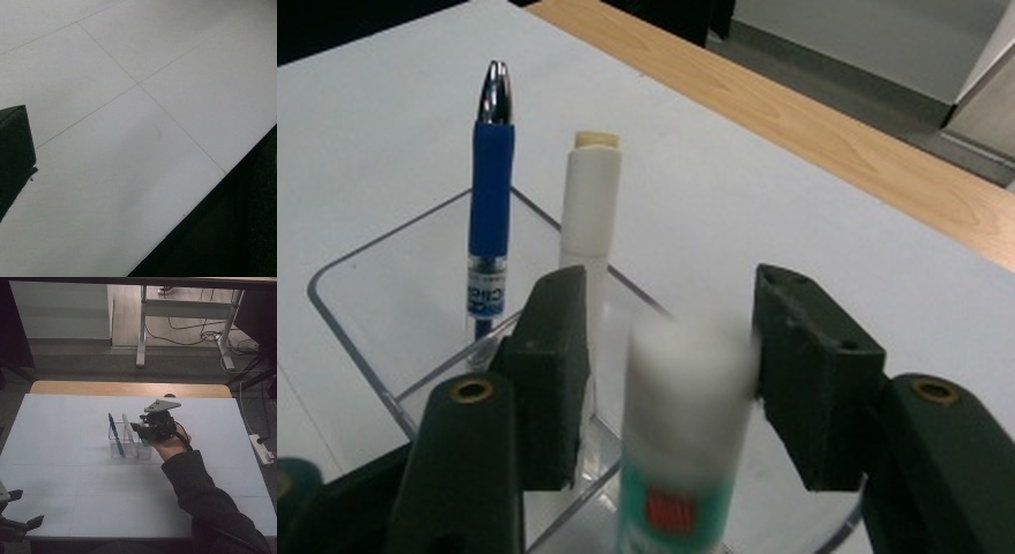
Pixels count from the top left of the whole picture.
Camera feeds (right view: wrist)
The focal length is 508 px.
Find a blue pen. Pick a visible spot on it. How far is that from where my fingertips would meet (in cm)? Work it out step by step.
Where the fingertips would meet: pixel (665, 308), depth ≈ 11.2 cm
Blue pen: pixel (490, 193), depth ≈ 14.2 cm
Forward = object depth − fingertip depth = 14.2 − 11.2 = 3.0 cm
Right of the fingertips ≈ -4.7 cm
Down from the fingertips ≈ -3.0 cm
Straight-line distance = √(forward² + right² + down²) = √(3.0² + (-4.7)² + (-3.0)²) = 6.3 cm
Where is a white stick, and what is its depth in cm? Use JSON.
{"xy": [590, 198], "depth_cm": 11.6}
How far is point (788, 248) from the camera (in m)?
0.276
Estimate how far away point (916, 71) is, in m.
1.374
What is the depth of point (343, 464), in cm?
19.8
